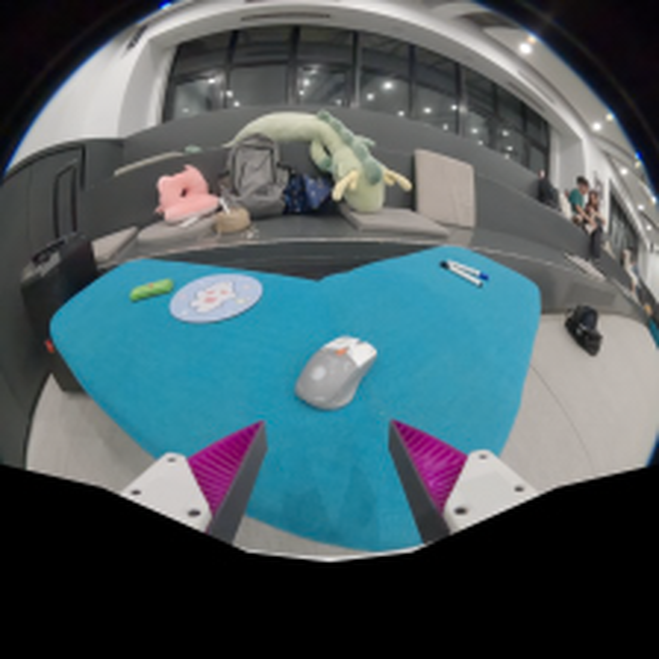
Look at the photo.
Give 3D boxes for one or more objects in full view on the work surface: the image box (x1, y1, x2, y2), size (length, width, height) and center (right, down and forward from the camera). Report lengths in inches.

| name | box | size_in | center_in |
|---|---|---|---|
| gray computer mouse | [294, 335, 377, 409] | [4.4, 2.2, 1.6] | [0.5, 2.1, 12.3] |

